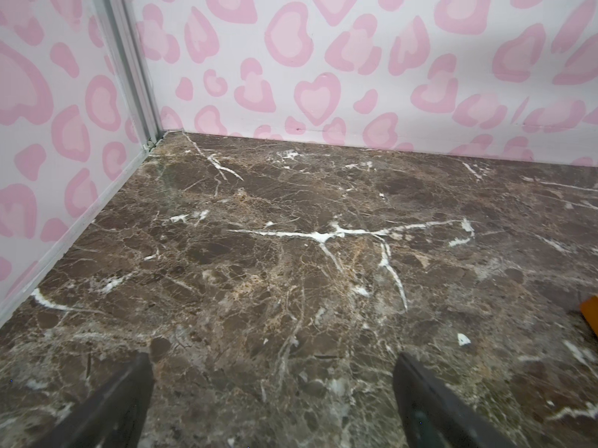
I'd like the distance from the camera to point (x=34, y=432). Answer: 0.138 meters or so.
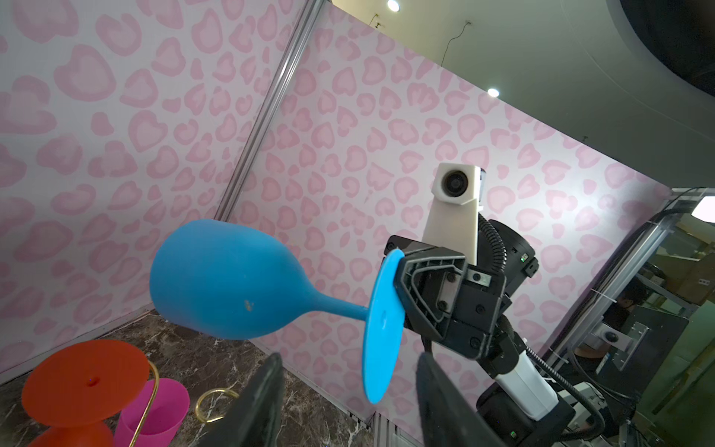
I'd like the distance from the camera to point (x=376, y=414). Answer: 0.808 meters or so.
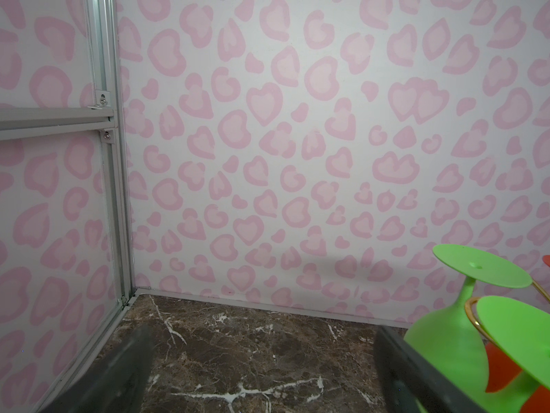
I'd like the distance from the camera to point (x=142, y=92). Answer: 0.443 meters or so.
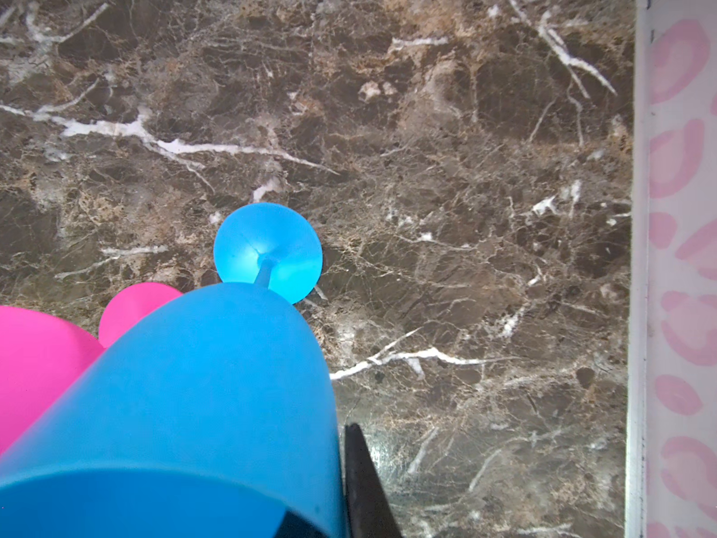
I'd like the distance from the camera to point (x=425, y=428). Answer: 0.246 meters or so.
